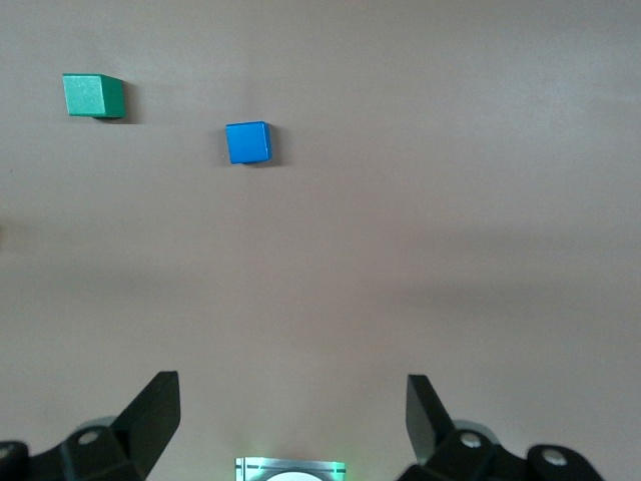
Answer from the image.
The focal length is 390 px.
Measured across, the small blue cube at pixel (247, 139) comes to 0.05 m.
